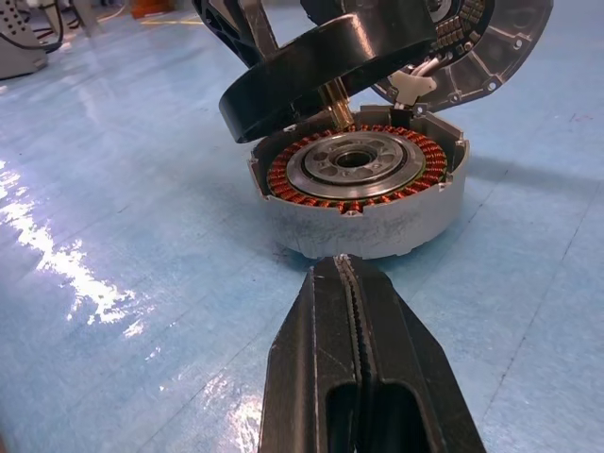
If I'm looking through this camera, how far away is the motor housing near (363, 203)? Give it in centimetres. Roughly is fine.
approx. 14 cm
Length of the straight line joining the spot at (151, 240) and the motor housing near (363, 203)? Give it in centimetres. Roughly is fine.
approx. 12 cm
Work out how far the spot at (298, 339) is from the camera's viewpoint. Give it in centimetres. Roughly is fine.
approx. 7 cm
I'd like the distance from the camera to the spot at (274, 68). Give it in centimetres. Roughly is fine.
approx. 12 cm
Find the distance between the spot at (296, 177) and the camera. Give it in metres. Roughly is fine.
approx. 0.16 m
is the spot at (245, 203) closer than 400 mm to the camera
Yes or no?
yes
